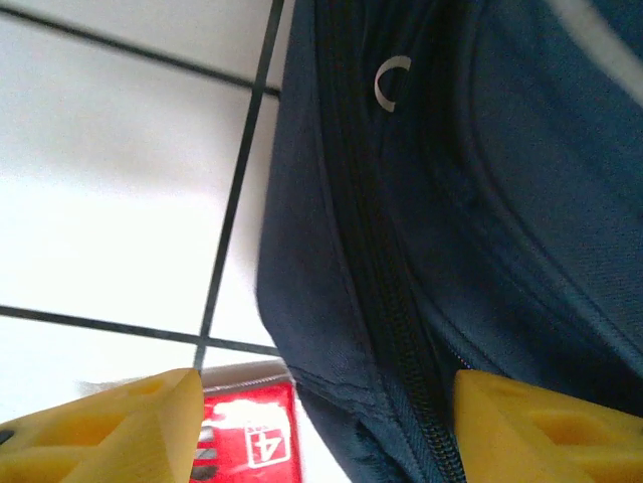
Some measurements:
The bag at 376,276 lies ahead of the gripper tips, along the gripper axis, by 0.007m.
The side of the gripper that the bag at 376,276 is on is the right.
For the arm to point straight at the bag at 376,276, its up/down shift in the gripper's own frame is 0.027m up.
